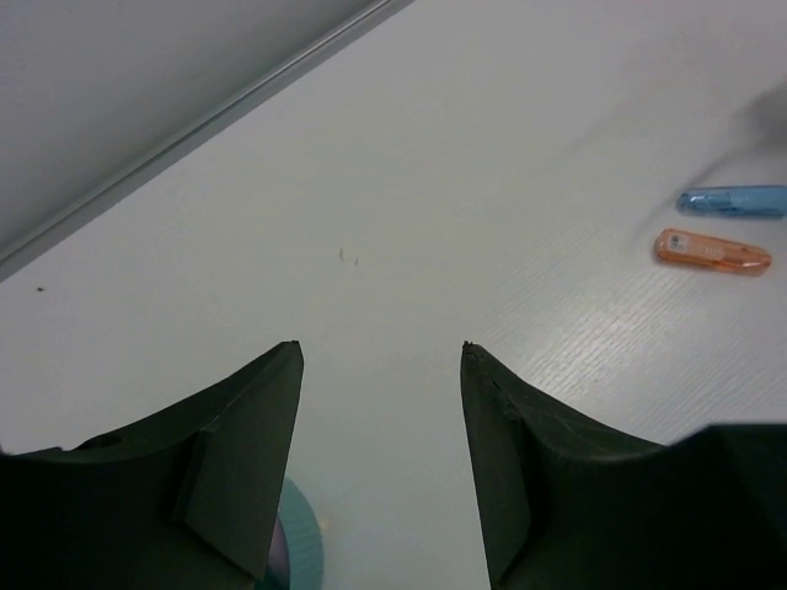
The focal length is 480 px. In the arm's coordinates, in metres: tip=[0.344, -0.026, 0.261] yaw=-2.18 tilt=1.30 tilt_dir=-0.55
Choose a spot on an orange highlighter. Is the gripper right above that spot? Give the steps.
Orange highlighter: at (676, 246)
Where the gripper would land: (454, 448)
Gap right in the image: about 0.194 m
Gap up in the image: about 0.152 m
Image right, in the arm's axes = (cos(yaw), sin(yaw)) = (cos(-2.18), sin(-2.18)) = (-0.572, -0.820)
Image up, in the arm's axes = (-sin(yaw), cos(yaw)) = (0.820, -0.572)
Move = gap right * image right + gap up * image up = 0.194 * (-0.572, -0.820) + 0.152 * (0.820, -0.572) = (0.014, -0.246) m
New position = tip + move = (0.344, -0.026) + (0.014, -0.246) = (0.358, -0.272) m
Distance to move = sqrt(0.014^2 + (-0.246)^2) = 0.246 m
Lined up (within 0.02 m)? 0.246 >= 0.02, so no
